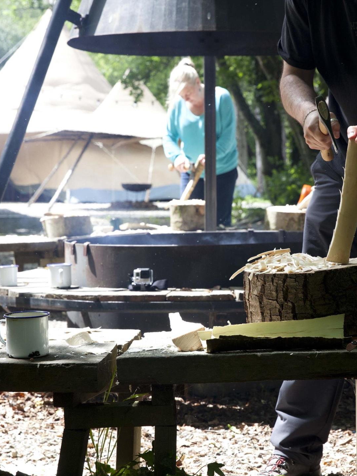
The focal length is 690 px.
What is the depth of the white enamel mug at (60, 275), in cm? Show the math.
Opposite edges: (59, 263), (59, 288)
Real span ≈ 13.4 cm
Span in the image = 288 - 263 = 25 px
Depth = focal length × real span / span in the image = 690 × 13.4 / 25 = 369.8 cm
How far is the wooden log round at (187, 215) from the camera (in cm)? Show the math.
Opposite edges: (169, 215), (204, 215)
Real span ≈ 26.5 cm
Span in the image = 204 - 169 = 35 px
Depth = focal length × real span / span in the image = 690 × 26.5 / 35 = 522.4 cm
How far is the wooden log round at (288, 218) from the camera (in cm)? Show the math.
Opposite edges: (266, 218), (305, 218)
Real span ≈ 28.4 cm
Span in the image = 305 - 266 = 39 px
Depth = focal length × real span / span in the image = 690 × 28.4 / 39 = 502.5 cm
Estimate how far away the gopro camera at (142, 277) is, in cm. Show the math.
Opposite edges: (132, 277), (153, 277)
Real span ≈ 10.7 cm
Span in the image = 153 - 132 = 21 px
Depth = focal length × real span / span in the image = 690 × 10.7 / 21 = 351.6 cm
